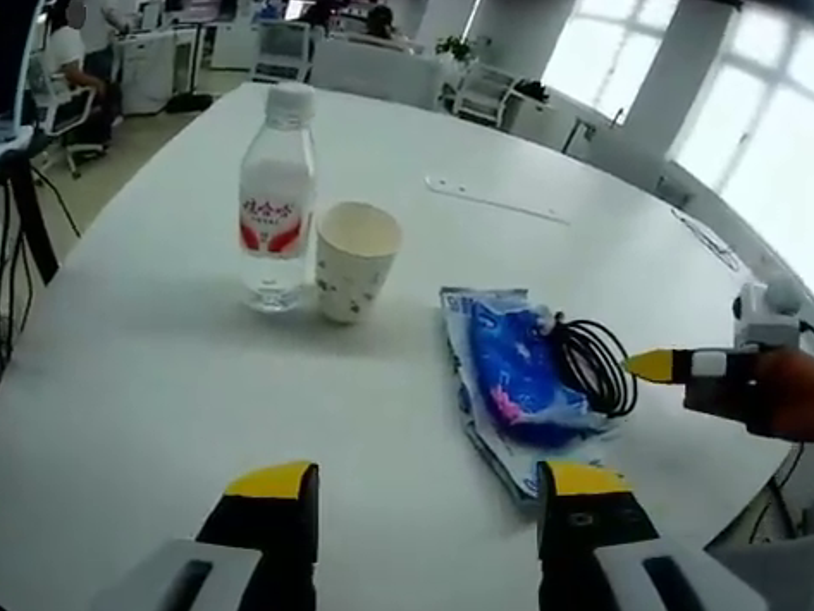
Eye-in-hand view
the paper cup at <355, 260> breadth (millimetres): 54
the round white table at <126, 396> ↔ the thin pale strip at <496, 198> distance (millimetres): 590
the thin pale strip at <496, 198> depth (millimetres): 605
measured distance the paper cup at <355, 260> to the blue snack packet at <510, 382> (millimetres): 148
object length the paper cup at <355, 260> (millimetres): 98
